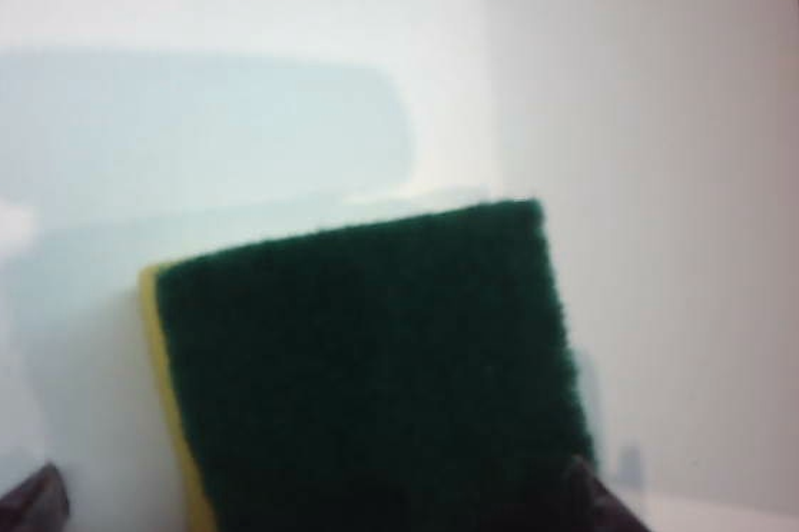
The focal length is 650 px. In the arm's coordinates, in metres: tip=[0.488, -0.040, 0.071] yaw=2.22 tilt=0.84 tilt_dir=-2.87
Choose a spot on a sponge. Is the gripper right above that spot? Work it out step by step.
Sponge: pixel (365, 386)
Going straight down, the gripper lands at: (313, 490)
Error right in the image ≈ 0.006 m
Error up in the image ≈ 0.015 m
Image right, in the arm's axes = (cos(yaw), sin(yaw)) = (cos(2.22), sin(2.22)) = (-0.605, 0.797)
Image up, in the arm's axes = (-sin(yaw), cos(yaw)) = (-0.797, -0.605)
Move = error right × image right + error up × image up = 0.006 × (-0.605, 0.797) + 0.015 × (-0.797, -0.605) = (-0.016, -0.004) m
New position = tip + move = (0.488, -0.040) + (-0.016, -0.004) = (0.472, -0.044) m
Length of the move = √((-0.016)² + (-0.004)²) = 0.016 m
Lined up (within 0.02 m)? 0.016 < 0.02, so yes
